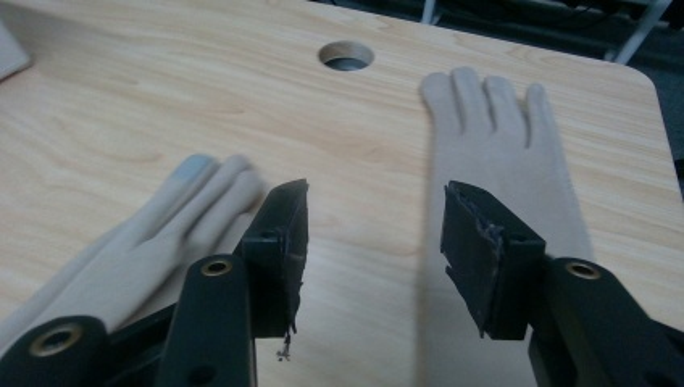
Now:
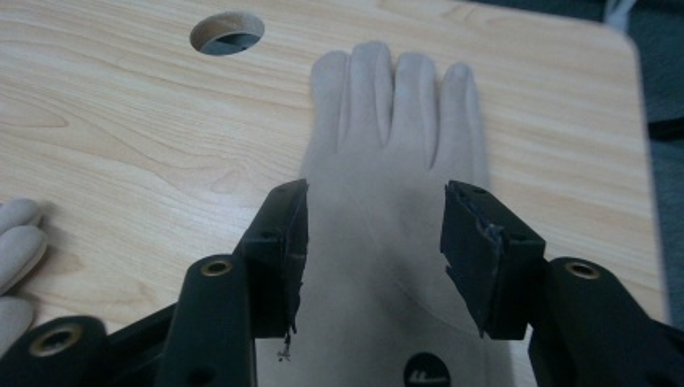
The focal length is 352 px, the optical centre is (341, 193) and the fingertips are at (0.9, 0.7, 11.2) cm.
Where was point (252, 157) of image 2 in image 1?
[388, 139]
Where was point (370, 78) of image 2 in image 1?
[471, 90]
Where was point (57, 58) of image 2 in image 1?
[220, 66]
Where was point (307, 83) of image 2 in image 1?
[417, 93]
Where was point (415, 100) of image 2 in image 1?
[507, 105]
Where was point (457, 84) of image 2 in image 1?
[537, 96]
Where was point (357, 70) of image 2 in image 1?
[461, 83]
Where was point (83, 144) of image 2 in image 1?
[258, 125]
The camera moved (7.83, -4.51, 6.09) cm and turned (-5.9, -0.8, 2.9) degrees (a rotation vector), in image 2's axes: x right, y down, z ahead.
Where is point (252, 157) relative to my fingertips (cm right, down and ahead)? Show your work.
Same point in image 1: (388, 139)
Lens distortion: small
With the camera's turn undone = (388, 139) rotated by (5.9, 0.8, -2.9) degrees = (390, 99)
Shift in x = 390 - 252 = 138 px
Pixels from centre = 390 - 341 = 49 px
Depth = (focal length * move right - pixels from centre * move ahead) / shift = (352 * 7.83 - 49 * 6.09) / 138 = (2756.16 - 298.41) / 138 = 2457.75 / 138 = 17.8 cm
Right of the camera = (x - centre x) * depth / focal length = (252 - 341) * 17.8 / 352 = -4.5 cm
Down from the camera = (y - centre y) * depth / focal length = (157 - 193) * 17.8 / 352 = -1.8 cm
Offset = (right, down, depth) - fingertips = (-4.5, -1.8, 17.8) - (0.9, 0.7, 11.2) = (-5.4, -2.5, 6.6) cm
Between the fingers? no
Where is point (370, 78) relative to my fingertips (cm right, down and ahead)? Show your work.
Same point in image 1: (471, 90)
Lens distortion: small
With the camera's turn undone = (471, 90) rotated by (5.9, 0.8, -2.9) degrees = (475, 42)
Shift in x = 475 - 370 = 105 px
Pixels from centre = 475 - 341 = 134 px
Depth = (focal length * move right - pixels from centre * move ahead) / shift = (352 * 7.83 - 134 * 6.09) / 105 = (2756.16 - 816.06) / 105 = 1940.1 / 105 = 18.5 cm
Right of the camera = (x - centre x) * depth / focal length = (370 - 341) * 18.5 / 352 = 1.5 cm
Down from the camera = (y - centre y) * depth / focal length = (78 - 193) * 18.5 / 352 = -6.0 cm
Offset = (right, down, depth) - fingertips = (1.5, -6.0, 18.5) - (0.9, 0.7, 11.2) = (0.6, -6.7, 7.3) cm
Between the fingers? no
